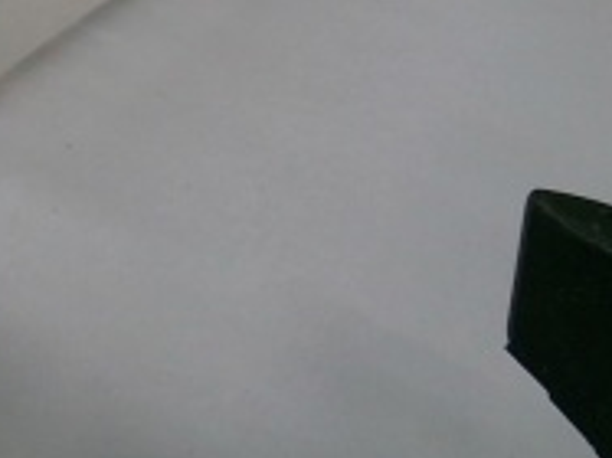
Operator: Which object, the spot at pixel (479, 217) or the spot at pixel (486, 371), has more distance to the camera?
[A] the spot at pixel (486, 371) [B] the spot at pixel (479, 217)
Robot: B
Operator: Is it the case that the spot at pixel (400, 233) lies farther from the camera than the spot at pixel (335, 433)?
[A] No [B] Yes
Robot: B
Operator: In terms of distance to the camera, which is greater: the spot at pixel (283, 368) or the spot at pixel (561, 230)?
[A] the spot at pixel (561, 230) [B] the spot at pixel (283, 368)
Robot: B
